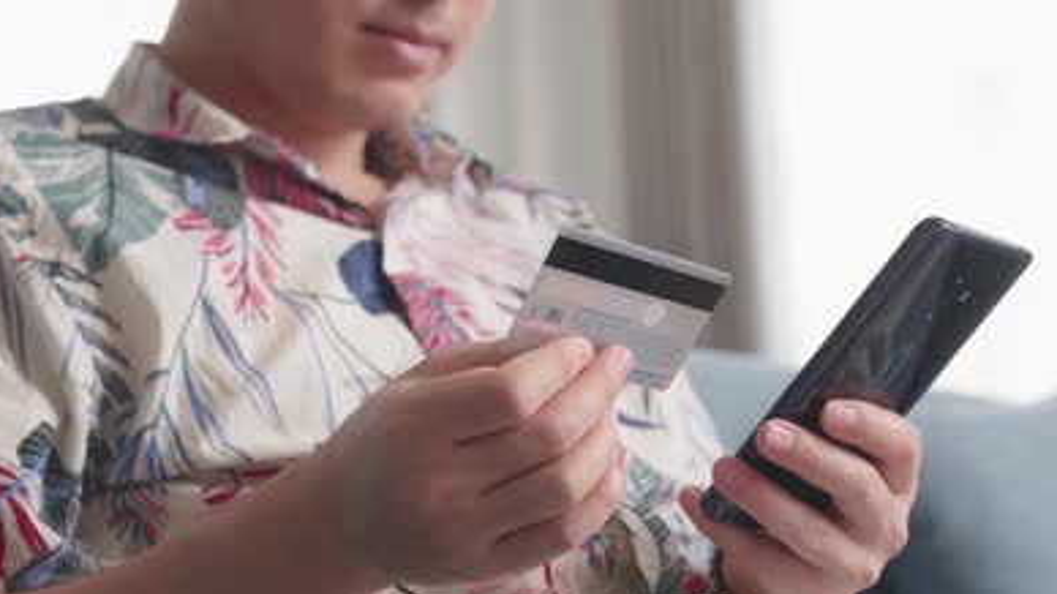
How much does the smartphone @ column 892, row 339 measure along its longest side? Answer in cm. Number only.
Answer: 17.3
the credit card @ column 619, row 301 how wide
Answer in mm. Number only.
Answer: 74
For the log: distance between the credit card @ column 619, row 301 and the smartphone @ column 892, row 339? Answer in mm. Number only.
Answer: 144
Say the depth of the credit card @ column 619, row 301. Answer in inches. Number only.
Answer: 41.7
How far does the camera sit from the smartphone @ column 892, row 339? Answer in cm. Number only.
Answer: 113.8
